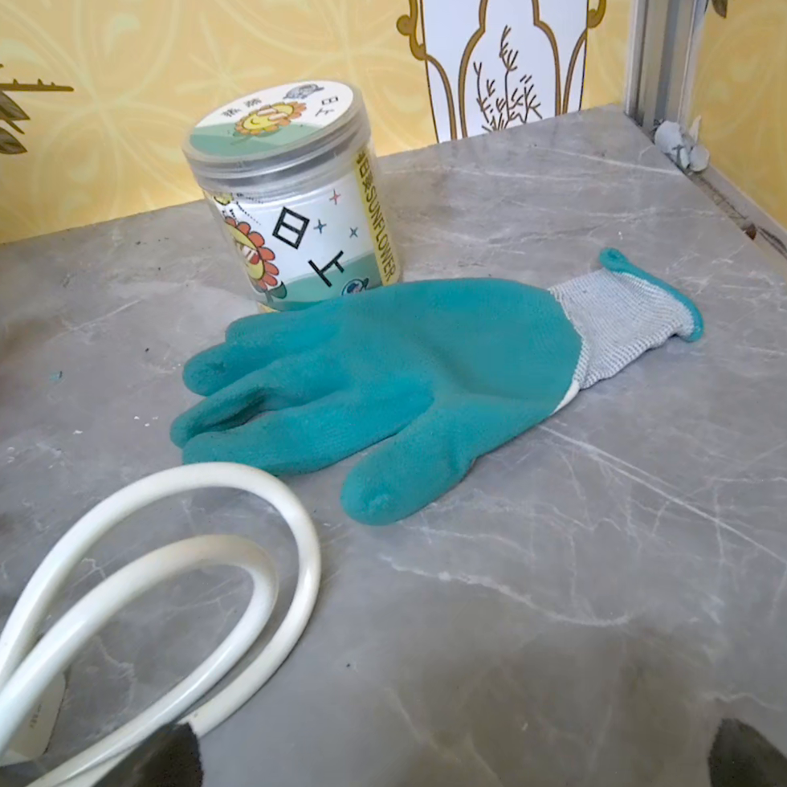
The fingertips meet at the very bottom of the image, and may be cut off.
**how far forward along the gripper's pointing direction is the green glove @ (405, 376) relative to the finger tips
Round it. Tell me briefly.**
Close to 15 cm.

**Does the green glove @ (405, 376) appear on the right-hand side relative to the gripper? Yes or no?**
no

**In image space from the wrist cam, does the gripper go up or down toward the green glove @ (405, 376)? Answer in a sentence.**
Go up to aim at the green glove @ (405, 376).

